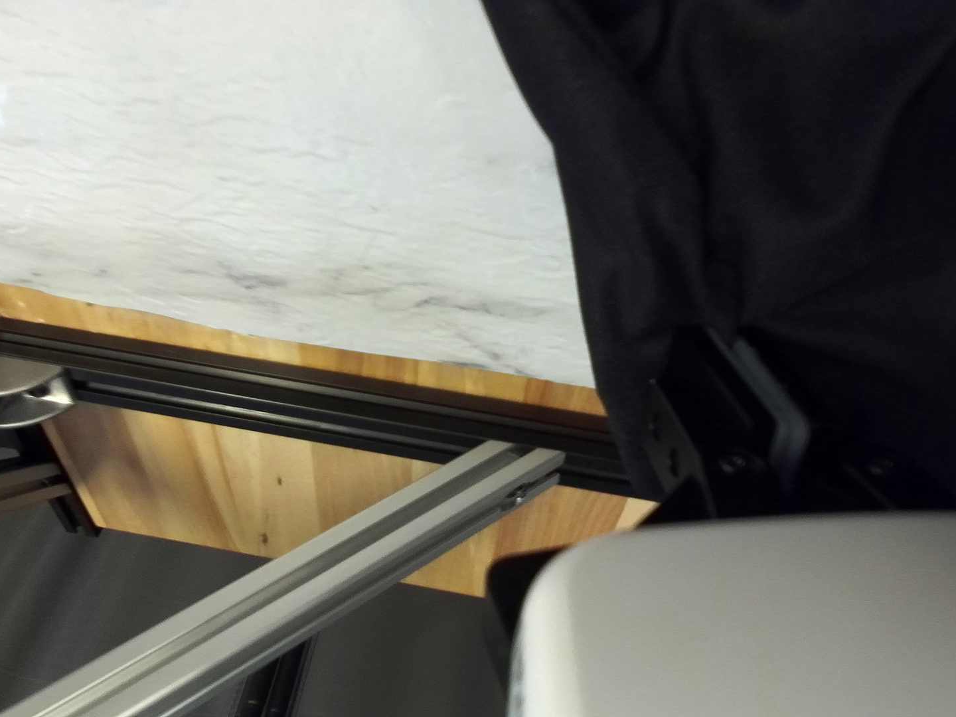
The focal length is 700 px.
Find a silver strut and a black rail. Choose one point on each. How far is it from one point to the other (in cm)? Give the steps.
Silver strut: pixel (310, 597), depth ≈ 20.6 cm
Black rail: pixel (260, 395), depth ≈ 26.0 cm
Difference in the image plane ≈ 6.4 cm
Depth difference = 26.0 − 20.6 = 5.4 cm
Straight-line distance = √(difference in the image plane² + depth difference²) = √(6.4² + 5.4²) = 8.4 cm
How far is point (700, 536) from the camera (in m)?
0.078
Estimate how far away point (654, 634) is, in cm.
6.9
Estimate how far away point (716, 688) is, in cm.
6.3
